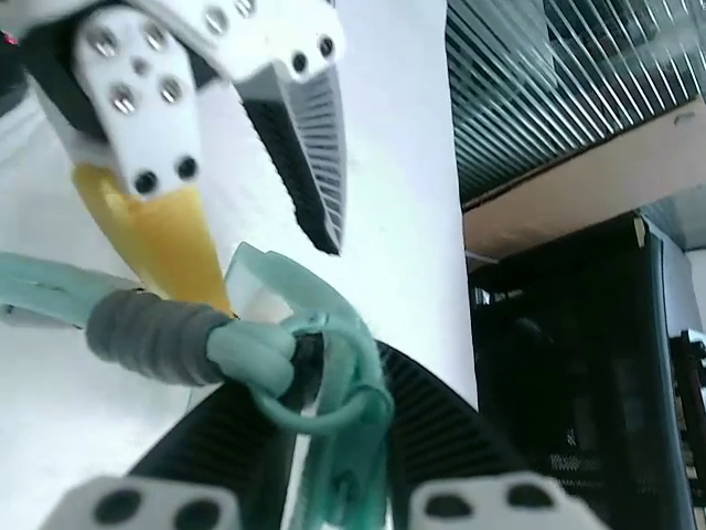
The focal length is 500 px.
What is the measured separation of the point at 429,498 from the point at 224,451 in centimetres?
3.6

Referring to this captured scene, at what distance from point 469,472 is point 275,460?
36 millimetres

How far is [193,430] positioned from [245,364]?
0.02 meters

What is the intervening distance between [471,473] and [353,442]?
3.0 cm

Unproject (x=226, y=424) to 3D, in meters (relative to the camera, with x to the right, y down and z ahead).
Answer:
(-0.023, 0.032, 0.096)

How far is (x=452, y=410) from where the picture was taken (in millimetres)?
98

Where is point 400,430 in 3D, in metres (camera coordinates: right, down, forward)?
(0.010, 0.033, 0.096)

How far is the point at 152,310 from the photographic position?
115 millimetres

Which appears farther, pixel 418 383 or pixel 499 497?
pixel 418 383

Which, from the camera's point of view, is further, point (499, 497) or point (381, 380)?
point (381, 380)

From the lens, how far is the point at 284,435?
0.10m

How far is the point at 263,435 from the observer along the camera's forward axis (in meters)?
0.10

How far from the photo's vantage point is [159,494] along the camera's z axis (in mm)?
72

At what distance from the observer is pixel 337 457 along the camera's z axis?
10.8 centimetres

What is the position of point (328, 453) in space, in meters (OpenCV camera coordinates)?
(-0.004, 0.042, 0.108)

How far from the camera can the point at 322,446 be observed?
0.11 m

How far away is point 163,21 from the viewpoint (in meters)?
0.11

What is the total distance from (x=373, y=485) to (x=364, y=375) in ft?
0.07

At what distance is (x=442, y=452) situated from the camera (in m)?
0.09

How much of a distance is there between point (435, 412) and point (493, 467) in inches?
0.66
